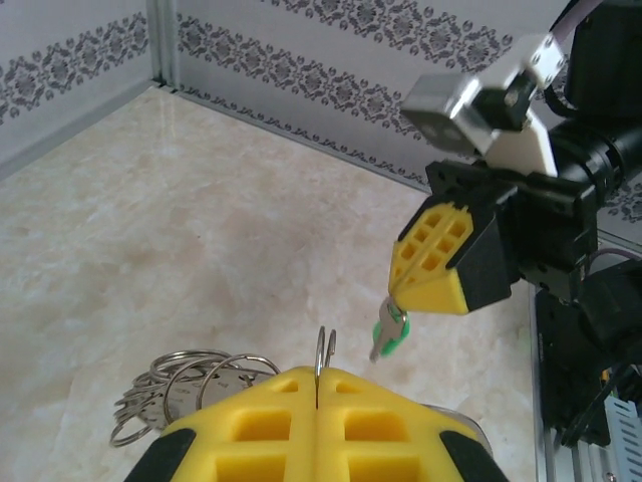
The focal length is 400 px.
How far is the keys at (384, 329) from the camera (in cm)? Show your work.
True size: about 2.1 cm
Opposite edges: (374, 326), (405, 336)
Apparent size = sqrt((405 - 374)^2 + (336 - 326)^2) = 33 px
Distance = focal length * true size / apparent size = 400 * 2.1 / 33 = 25.5 cm
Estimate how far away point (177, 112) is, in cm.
68.0
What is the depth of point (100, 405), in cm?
35.3
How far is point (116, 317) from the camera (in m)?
0.412
